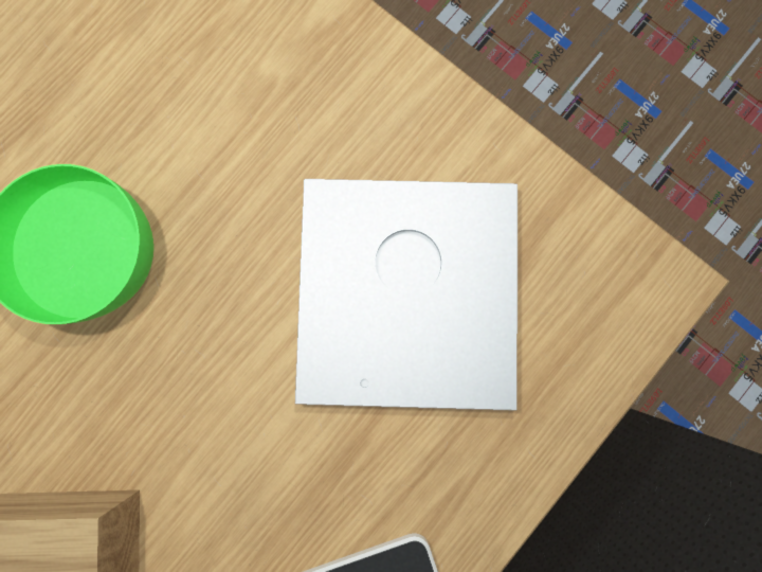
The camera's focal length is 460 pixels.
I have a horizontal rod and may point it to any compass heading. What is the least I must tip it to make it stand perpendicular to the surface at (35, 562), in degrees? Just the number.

90

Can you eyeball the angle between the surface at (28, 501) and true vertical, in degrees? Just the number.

0

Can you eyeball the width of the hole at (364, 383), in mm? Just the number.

6

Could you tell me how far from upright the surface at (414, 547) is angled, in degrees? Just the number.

89

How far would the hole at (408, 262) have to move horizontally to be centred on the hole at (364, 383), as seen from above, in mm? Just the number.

89

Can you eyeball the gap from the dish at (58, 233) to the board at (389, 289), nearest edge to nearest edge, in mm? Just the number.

105

